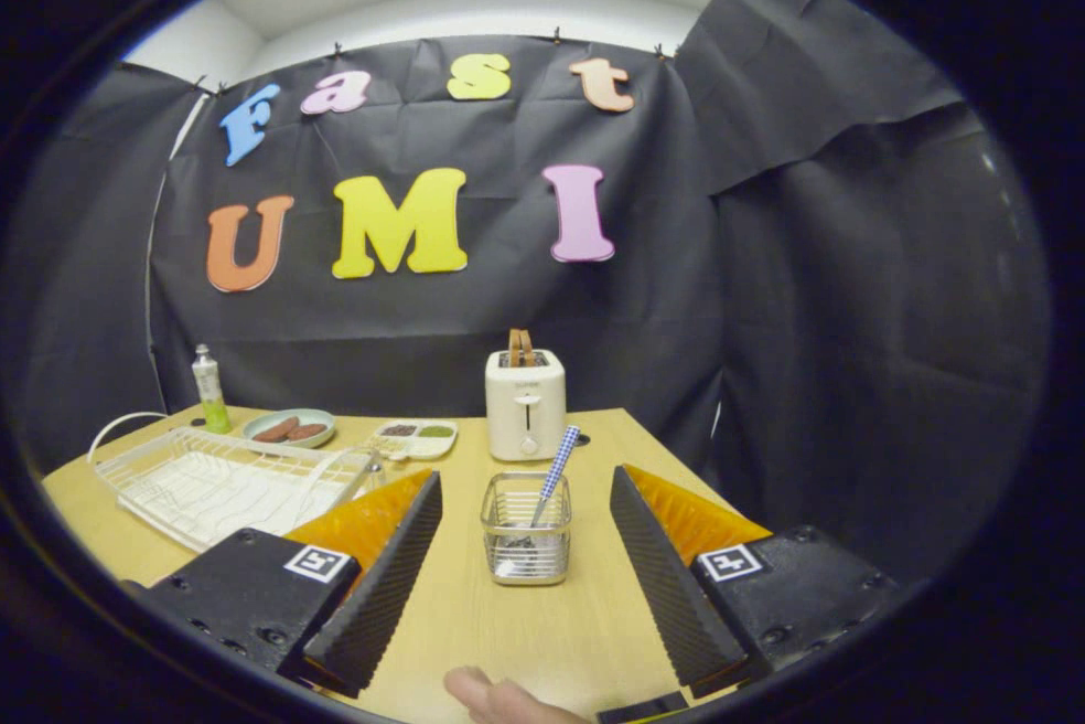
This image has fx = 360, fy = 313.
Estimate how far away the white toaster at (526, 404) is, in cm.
52.6
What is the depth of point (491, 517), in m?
0.265
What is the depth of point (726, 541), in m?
0.076
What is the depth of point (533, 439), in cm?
50.2
